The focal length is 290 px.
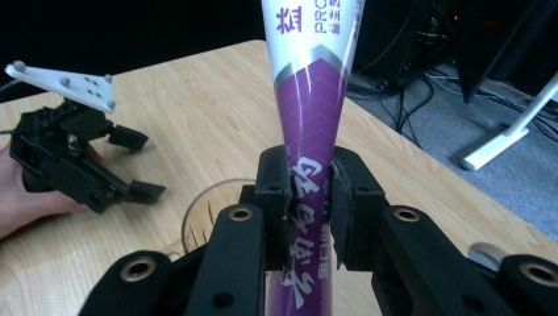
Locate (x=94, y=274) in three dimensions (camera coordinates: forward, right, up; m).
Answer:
(0.261, -0.170, -0.108)

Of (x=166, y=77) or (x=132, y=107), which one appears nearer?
(x=132, y=107)

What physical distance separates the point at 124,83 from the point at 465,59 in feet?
5.676

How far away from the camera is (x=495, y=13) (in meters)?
1.361

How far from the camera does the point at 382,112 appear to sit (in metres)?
1.508

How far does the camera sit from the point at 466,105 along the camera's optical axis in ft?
5.230

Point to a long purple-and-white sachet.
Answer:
(309,132)

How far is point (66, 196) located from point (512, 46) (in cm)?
215.8

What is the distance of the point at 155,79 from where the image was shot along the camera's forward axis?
487mm

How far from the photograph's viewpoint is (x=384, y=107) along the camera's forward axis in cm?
154.0

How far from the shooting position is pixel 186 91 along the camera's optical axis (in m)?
0.469

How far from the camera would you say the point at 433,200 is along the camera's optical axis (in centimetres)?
34.7

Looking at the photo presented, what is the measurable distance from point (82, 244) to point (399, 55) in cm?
154.3

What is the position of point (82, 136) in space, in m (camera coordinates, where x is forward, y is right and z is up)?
(0.261, -0.180, 0.020)

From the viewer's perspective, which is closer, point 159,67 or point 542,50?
point 159,67

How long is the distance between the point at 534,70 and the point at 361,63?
999 millimetres

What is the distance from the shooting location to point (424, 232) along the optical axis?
0.209ft
